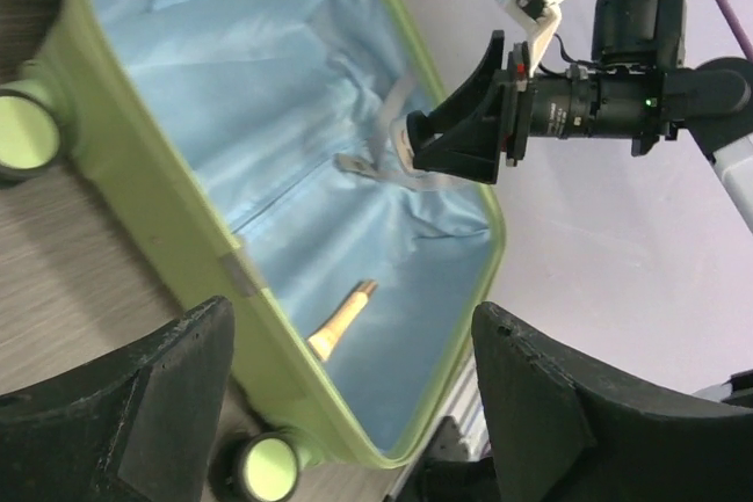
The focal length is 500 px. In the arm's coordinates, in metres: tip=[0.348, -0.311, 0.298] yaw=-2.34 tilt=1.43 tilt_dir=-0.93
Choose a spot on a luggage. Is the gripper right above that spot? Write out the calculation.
Luggage: pixel (221, 79)
Spot straight below the gripper: (23, 412)
Offset right in the picture: about 0.080 m
Offset up in the picture: about 0.331 m
Picture right, in the arm's axes = (cos(yaw), sin(yaw)) = (cos(-2.34), sin(-2.34)) = (-0.696, -0.718)
Picture up, in the arm's axes = (-sin(yaw), cos(yaw)) = (0.718, -0.696)
Move = offset right * picture right + offset up * picture up = 0.080 * (-0.696, -0.718) + 0.331 * (0.718, -0.696) = (0.182, -0.288) m
Target = tip + move = (0.348, -0.311) + (0.182, -0.288) = (0.530, -0.599) m
Length of the move = sqrt(0.182^2 + (-0.288)^2) = 0.341 m
Lined up (within 0.02 m)? 0.341 >= 0.02, so no
